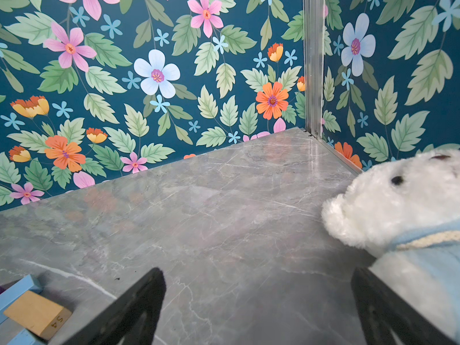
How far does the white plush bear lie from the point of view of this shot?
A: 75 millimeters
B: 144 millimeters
B
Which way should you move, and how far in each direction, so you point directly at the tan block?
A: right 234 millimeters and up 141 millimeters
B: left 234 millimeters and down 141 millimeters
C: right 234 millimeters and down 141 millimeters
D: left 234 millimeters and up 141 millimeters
B
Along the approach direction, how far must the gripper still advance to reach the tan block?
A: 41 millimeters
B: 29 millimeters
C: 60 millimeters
C
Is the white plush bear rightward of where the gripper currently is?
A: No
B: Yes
B
